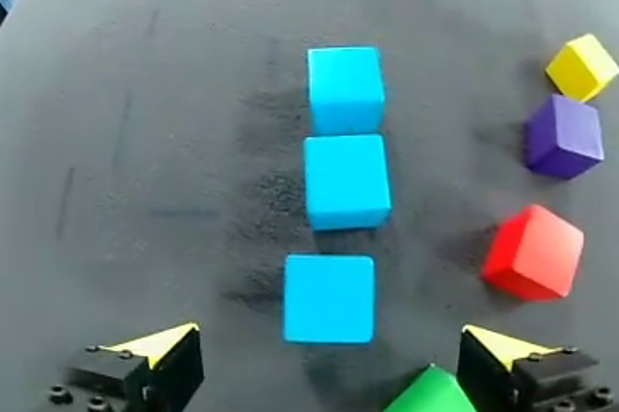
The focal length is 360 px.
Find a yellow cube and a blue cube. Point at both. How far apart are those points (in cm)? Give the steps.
Yellow cube: at (580, 70), depth ≈ 15.6 cm
Blue cube: at (329, 287), depth ≈ 11.9 cm
Offset across the image ≈ 17.7 cm
Depth offset = 15.6 - 11.9 = 3.7 cm
Total distance = √(offset across the image² + depth offset²) = √(17.7² + 3.7²) = 18.1 cm
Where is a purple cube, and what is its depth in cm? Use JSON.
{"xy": [562, 129], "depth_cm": 13.7}
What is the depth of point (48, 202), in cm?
15.8
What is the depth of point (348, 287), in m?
0.120
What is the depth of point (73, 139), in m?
0.169
